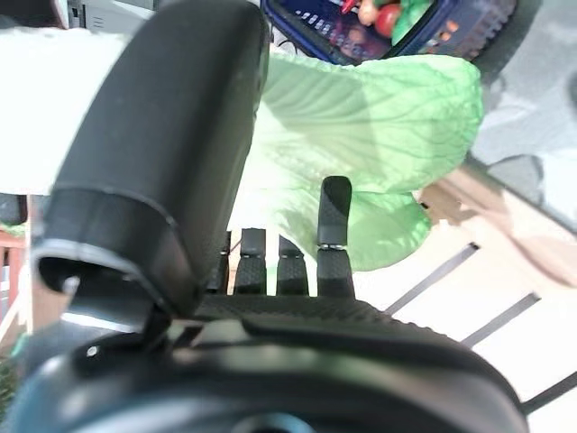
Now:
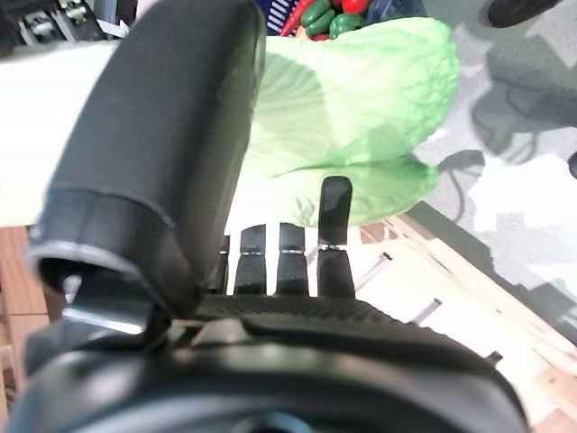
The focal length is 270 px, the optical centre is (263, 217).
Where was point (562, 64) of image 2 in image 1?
out of view
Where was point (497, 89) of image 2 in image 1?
out of view
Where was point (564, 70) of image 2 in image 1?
out of view
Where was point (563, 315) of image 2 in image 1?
out of view
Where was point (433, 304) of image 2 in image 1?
[528, 302]
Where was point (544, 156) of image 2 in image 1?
out of view
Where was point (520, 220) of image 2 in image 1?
out of view
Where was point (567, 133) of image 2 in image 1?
out of view
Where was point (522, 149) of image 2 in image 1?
out of view
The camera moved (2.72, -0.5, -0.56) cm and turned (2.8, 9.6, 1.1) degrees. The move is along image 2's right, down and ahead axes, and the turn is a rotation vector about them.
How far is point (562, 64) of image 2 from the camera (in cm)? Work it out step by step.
Same point in image 1: out of view, so can't triangulate
Depth by eye ≈ 47.3 cm
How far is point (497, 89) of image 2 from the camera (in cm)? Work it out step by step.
Same point in image 1: out of view, so can't triangulate
Depth by eye ≈ 54.2 cm
